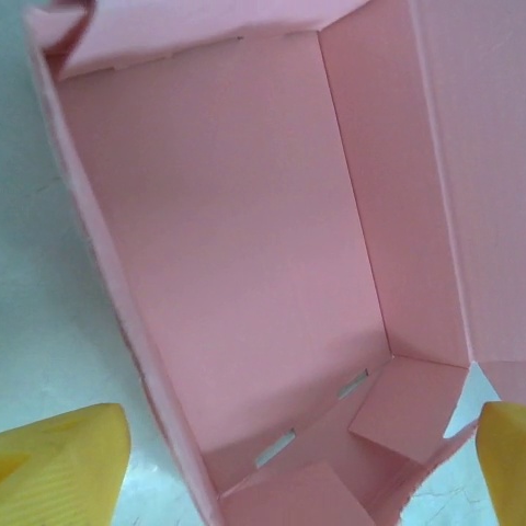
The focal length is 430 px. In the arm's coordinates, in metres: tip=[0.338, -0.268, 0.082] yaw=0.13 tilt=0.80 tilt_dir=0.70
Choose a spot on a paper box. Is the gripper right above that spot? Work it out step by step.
Paper box: at (344, 202)
Where the gripper would land: (177, 366)
Gap right in the image ≈ 0.073 m
Gap up in the image ≈ 0.056 m
Image right, in the arm's axes = (cos(yaw), sin(yaw)) = (cos(0.13), sin(0.13)) = (0.992, 0.130)
Image up, in the arm's axes = (-sin(yaw), cos(yaw)) = (-0.130, 0.992)
Move = gap right × image right + gap up × image up = 0.073 × (0.992, 0.130) + 0.056 × (-0.130, 0.992) = (0.065, 0.065) m
Target = tip + move = (0.338, -0.268) + (0.065, 0.065) = (0.403, -0.203) m
Length of the move = √(0.065² + 0.065²) = 0.092 m
Lined up (within 0.02 m)? 0.092 ≥ 0.02, so no
